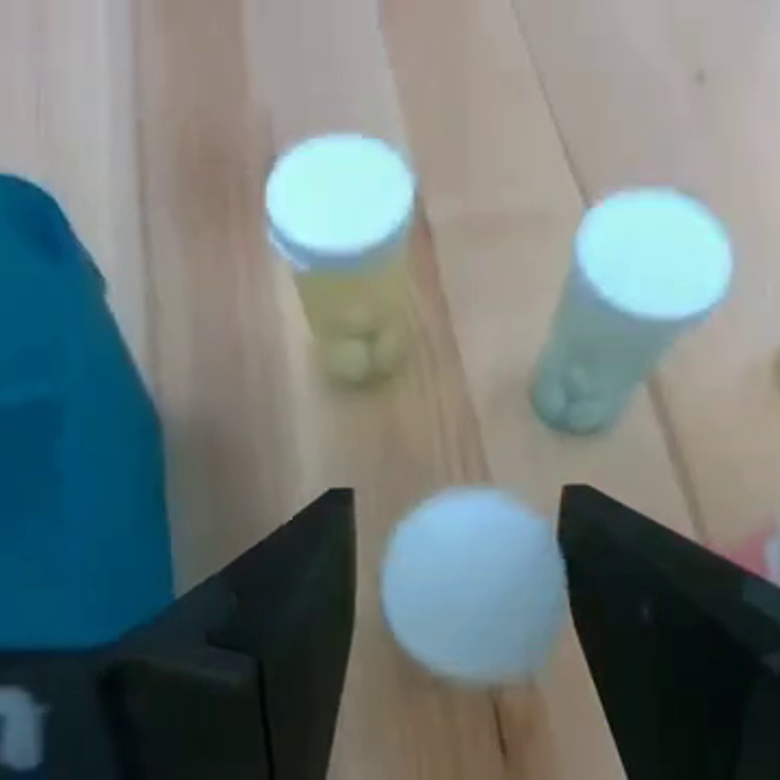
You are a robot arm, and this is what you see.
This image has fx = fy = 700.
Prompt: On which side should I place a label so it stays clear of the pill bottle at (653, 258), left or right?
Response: Left

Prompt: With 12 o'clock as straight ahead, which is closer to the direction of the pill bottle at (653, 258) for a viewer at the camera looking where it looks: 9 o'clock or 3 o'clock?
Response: 3 o'clock

